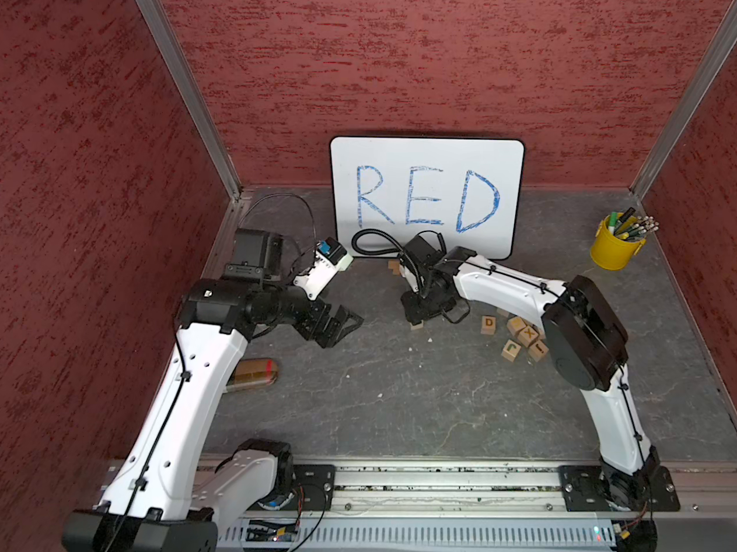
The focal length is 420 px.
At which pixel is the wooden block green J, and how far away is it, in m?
(511, 348), 0.900 m
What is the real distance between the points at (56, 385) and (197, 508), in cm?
38.3
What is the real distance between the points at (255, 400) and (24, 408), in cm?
35.4
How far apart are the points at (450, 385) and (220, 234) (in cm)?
76.1
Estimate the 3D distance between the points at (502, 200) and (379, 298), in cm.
36.9
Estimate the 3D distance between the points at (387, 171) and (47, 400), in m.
0.685
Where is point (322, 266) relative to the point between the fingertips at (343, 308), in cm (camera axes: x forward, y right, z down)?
-8.7, -1.6, -8.0
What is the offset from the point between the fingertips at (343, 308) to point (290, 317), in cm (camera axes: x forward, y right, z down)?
-11.9, -5.5, -0.9
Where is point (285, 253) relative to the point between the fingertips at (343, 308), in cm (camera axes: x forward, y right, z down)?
-11.8, -6.3, -10.2
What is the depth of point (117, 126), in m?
0.787
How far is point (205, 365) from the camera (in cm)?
44.4
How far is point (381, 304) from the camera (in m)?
1.005
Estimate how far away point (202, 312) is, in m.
0.478
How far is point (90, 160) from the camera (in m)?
0.721
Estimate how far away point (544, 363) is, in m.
0.908
